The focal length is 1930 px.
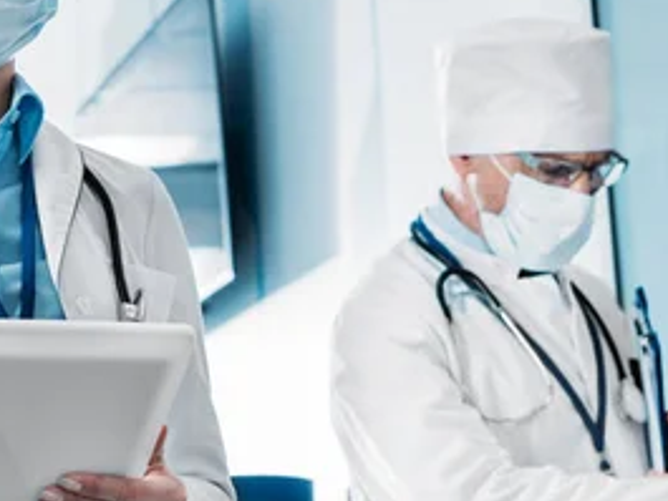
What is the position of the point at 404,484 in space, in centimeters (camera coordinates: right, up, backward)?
(8, -26, -215)

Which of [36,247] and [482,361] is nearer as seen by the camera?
[36,247]

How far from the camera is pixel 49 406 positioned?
1.33 m

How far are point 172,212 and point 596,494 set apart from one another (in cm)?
61

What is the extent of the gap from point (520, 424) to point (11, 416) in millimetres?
988

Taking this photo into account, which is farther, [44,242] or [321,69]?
[321,69]

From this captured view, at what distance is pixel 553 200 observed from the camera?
2305 millimetres

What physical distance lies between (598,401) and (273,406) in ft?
6.62

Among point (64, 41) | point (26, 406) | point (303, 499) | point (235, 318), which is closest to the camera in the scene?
point (26, 406)

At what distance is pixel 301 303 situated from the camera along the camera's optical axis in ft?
13.1

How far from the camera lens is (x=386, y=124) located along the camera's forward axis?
3.56 metres

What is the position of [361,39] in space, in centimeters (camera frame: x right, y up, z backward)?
(5, 41, -371)

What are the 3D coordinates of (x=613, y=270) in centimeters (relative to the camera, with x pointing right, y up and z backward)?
(40, -3, -278)

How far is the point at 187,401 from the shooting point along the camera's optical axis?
160cm

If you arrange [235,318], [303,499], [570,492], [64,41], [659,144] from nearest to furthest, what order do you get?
1. [570,492]
2. [659,144]
3. [303,499]
4. [235,318]
5. [64,41]

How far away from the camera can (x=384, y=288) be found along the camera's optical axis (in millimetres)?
2291

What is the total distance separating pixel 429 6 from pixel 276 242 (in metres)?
0.92

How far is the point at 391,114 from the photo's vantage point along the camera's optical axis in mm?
3537

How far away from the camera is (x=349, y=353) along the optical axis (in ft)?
7.39

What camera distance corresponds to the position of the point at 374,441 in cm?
220

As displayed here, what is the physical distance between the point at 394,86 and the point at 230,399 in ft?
4.20

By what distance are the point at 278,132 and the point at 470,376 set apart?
6.57ft

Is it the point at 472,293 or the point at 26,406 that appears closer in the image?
the point at 26,406
